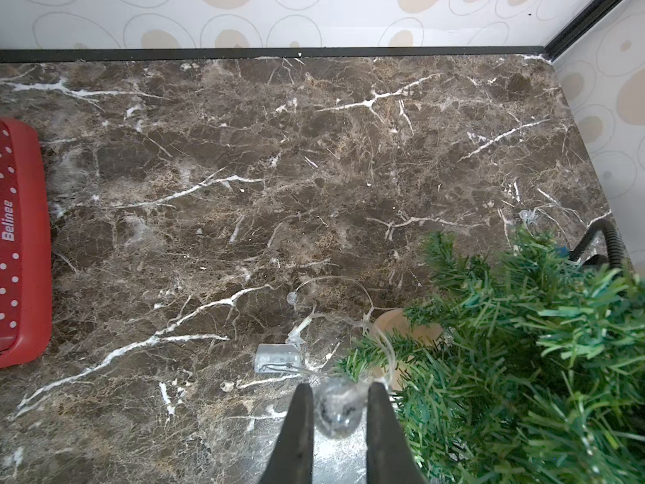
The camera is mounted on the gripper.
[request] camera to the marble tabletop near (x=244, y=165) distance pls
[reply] Seen from the camera, the marble tabletop near (x=244, y=165) lies at a depth of 43.9 cm.
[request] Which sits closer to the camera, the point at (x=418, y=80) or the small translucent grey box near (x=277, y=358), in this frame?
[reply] Comparing how far the point at (x=418, y=80) and the small translucent grey box near (x=277, y=358) are from the camera, the nearer is the small translucent grey box near (x=277, y=358).
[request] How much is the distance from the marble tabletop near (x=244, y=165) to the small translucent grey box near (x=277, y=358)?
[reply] A straight line from the marble tabletop near (x=244, y=165) to the small translucent grey box near (x=277, y=358) would be 27.4 cm long.
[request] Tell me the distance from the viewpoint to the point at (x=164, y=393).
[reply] The distance between the lens and the point at (x=164, y=393) is 35.9 cm.
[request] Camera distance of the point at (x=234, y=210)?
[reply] The point at (x=234, y=210) sits 42.2 cm from the camera.
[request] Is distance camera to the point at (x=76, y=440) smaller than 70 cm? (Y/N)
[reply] Y.
